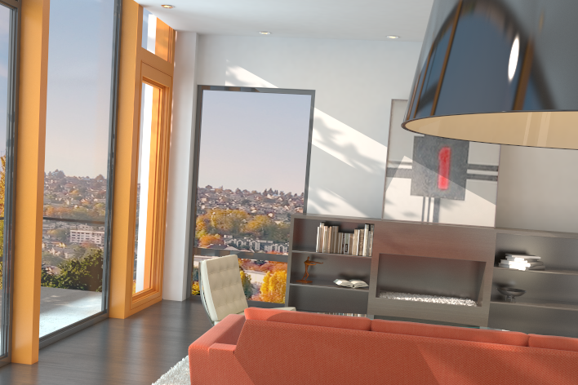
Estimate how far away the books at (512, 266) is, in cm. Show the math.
Endpoints: (498, 264), (545, 267)
Real size ≈ 49.4 cm
Size in pixels = √((545 - 498)² + (267 - 264)²) = 47 px
Focal length ≈ 720 px
Depth = focal length × real size / size in pixels = 720 × 49.4 / 47 = 756.8 cm
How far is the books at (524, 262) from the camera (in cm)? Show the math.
Endpoints: (499, 263), (543, 262)
Real size ≈ 46.2 cm
Size in pixels = √((543 - 499)² + (263 - 262)²) = 44 px
Depth = focal length × real size / size in pixels = 720 × 46.2 / 44 = 756.0 cm
